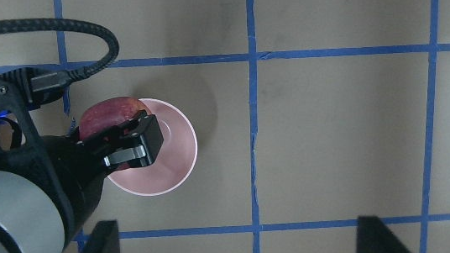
Which way is the apple, left or right of the gripper jaws?

left

In the wrist camera image, does the gripper need to move up or down to point straight at the apple?

up

What's the camera's distance to the apple? Roughly is fine.

33 cm

